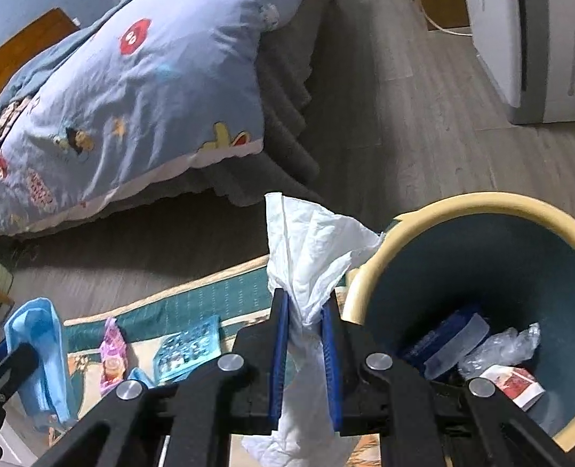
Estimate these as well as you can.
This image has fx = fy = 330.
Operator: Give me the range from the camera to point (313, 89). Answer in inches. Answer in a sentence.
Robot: In this image, the depth of point (313, 89) is roughly 40.4 in.
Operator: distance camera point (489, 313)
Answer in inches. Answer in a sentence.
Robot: In this image, the depth of point (489, 313) is roughly 14.9 in.
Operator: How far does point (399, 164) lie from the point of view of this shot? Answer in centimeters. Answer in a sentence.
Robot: In this image, the depth of point (399, 164) is roughly 69.6 cm.
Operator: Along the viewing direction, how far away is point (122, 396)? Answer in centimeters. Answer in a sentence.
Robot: From the viewpoint of this photo, point (122, 396) is 6.4 cm away.
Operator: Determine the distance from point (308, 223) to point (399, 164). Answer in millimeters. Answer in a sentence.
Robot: From point (308, 223) to point (399, 164) it is 639 mm.
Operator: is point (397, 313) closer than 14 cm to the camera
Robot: No
